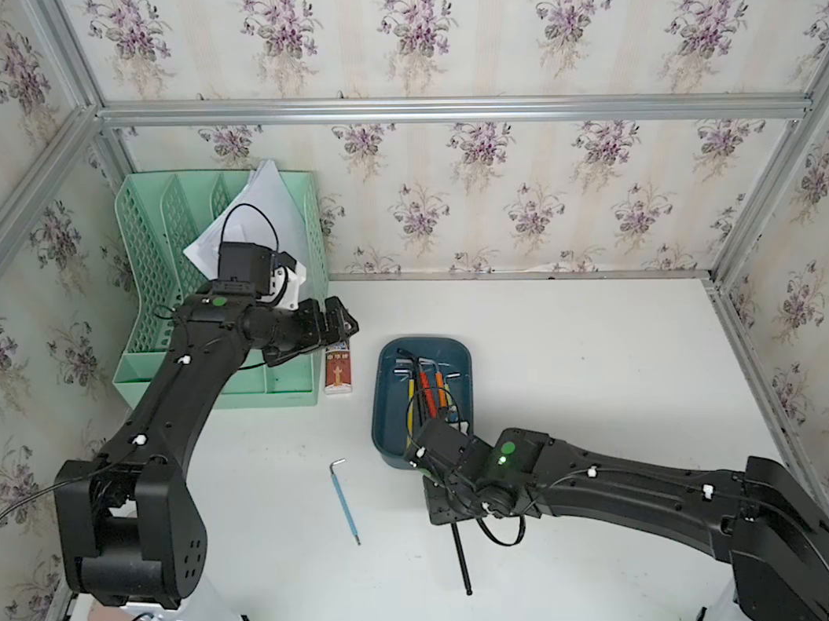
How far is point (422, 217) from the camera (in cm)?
117.7
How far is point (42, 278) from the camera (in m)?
0.879
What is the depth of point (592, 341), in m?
1.109
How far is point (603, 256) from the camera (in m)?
1.252
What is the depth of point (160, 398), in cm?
51.3
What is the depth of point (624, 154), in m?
1.077
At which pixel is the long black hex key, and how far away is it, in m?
(419, 406), 1.014 m
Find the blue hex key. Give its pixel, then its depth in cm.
(339, 493), 92.4 cm
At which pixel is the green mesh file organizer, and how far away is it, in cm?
(159, 213), 97.5 cm
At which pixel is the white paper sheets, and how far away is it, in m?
(265, 211), 0.761 m
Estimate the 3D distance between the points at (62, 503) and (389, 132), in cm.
79.1
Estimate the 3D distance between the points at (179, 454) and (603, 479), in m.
0.374
